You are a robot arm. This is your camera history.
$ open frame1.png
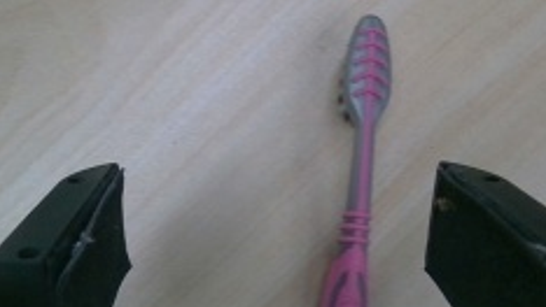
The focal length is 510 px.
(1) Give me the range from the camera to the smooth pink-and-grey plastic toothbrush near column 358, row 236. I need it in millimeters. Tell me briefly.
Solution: Close to 147 mm.
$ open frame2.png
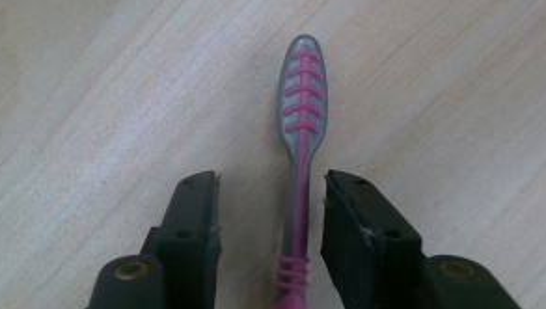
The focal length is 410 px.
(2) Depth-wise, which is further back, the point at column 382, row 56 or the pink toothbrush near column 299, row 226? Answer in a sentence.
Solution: The point at column 382, row 56 is deeper.
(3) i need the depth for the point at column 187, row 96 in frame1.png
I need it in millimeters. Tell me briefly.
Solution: Maybe 155 mm.
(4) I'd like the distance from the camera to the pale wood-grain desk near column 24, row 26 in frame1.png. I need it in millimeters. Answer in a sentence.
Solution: I'd estimate 152 mm.
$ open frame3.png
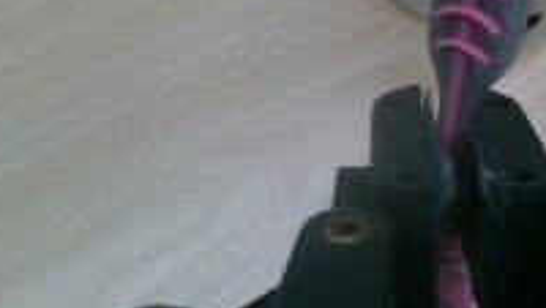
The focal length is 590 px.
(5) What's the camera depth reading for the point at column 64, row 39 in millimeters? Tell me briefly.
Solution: Around 238 mm.
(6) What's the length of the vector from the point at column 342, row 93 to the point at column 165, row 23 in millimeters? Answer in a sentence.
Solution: It comes to 74 mm.
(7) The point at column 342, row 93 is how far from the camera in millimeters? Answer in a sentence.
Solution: It's about 223 mm away.
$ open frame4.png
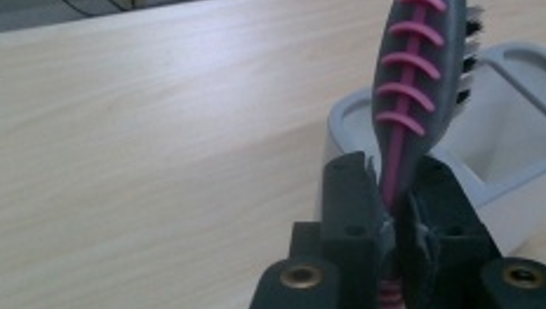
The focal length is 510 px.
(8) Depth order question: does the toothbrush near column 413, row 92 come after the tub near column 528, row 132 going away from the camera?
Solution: no
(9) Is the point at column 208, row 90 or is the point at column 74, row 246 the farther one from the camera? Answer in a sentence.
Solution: The point at column 208, row 90 is the farther one.
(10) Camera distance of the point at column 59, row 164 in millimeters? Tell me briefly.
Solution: Close to 344 mm.
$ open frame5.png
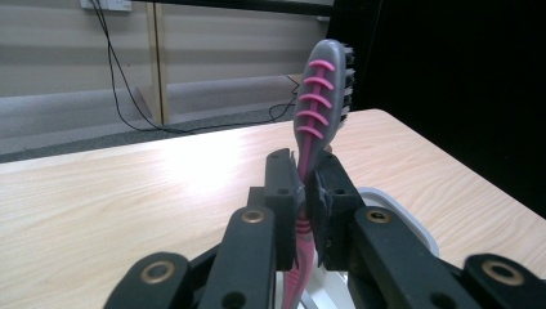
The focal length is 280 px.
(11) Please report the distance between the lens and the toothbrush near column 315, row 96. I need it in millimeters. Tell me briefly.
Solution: Roughly 85 mm.
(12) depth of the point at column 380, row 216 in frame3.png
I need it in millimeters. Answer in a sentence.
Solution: The point at column 380, row 216 in frame3.png sits about 73 mm away.
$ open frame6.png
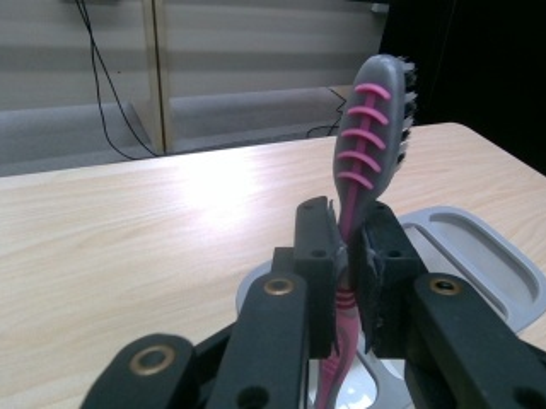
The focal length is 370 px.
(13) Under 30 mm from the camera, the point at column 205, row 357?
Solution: no
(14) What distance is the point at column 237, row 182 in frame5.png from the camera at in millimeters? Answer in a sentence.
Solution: The point at column 237, row 182 in frame5.png sits about 376 mm away.
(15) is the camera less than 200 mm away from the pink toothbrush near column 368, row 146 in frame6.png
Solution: yes
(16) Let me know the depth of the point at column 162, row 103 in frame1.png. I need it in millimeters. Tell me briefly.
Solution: Roughly 153 mm from the viewpoint.
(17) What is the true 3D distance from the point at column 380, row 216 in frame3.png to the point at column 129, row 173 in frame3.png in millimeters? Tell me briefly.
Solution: ~160 mm
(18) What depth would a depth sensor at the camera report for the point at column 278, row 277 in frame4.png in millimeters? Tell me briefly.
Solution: About 71 mm from the camera.
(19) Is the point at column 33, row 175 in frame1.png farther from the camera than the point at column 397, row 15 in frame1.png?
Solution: no
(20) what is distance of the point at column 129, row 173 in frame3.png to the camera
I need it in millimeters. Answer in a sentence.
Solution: I'd say 221 mm.
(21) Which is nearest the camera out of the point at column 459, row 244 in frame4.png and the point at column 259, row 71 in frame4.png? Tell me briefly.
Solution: Closer: the point at column 459, row 244 in frame4.png
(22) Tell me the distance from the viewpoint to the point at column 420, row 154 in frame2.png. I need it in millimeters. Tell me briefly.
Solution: Depth: 129 mm.
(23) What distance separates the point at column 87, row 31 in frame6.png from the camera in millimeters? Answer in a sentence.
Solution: The camera is 1200 mm from the point at column 87, row 31 in frame6.png.
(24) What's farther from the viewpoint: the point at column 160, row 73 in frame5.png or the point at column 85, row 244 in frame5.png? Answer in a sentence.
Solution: My answer is the point at column 160, row 73 in frame5.png.
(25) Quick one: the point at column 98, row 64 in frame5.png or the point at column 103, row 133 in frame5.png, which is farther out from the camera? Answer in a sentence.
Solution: The point at column 103, row 133 in frame5.png is farther.
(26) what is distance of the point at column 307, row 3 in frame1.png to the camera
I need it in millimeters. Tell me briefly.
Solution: Roughly 165 mm from the viewpoint.
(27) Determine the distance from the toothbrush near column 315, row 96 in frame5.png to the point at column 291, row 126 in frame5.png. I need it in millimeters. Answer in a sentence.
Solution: My estimate is 426 mm.
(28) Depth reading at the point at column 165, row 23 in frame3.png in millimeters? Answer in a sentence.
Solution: The depth is 237 mm.
